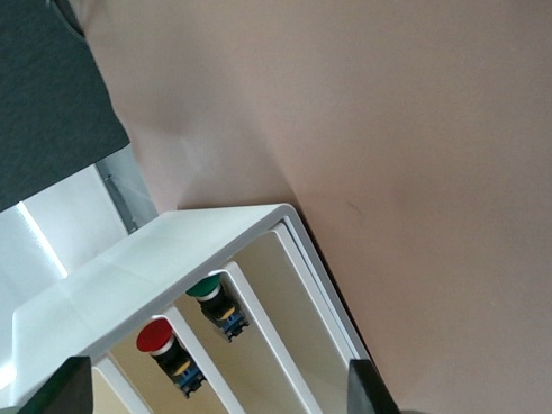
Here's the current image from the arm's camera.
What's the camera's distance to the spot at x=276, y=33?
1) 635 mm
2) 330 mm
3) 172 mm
2
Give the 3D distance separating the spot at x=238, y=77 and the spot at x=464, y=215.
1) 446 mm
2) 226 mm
2
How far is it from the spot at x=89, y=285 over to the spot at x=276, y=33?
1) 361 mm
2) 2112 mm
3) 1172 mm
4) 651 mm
1
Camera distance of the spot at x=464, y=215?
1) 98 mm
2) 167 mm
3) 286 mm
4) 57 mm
3
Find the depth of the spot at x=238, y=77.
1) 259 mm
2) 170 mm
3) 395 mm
3
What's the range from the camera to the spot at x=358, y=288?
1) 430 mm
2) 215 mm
1
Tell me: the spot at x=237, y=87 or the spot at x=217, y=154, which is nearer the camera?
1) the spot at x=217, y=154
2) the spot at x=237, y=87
2
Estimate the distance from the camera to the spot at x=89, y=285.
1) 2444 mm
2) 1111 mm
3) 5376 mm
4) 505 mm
4
